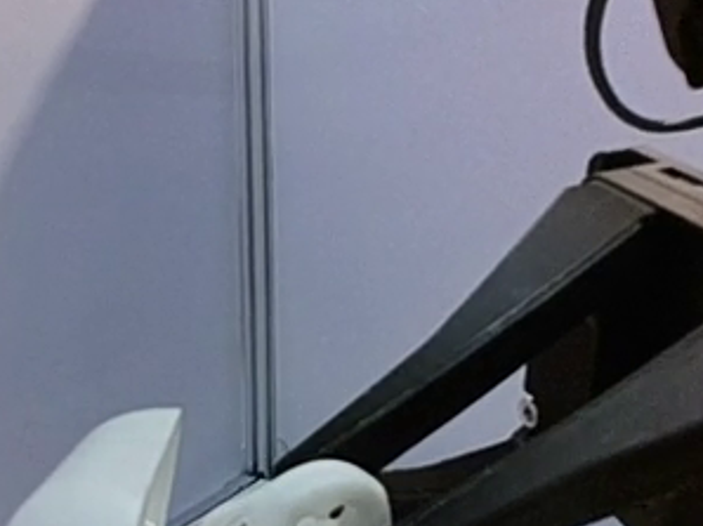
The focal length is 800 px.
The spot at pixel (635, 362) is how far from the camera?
143 millimeters.
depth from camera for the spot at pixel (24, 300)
675 millimeters.
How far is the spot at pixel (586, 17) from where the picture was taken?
788 millimeters.
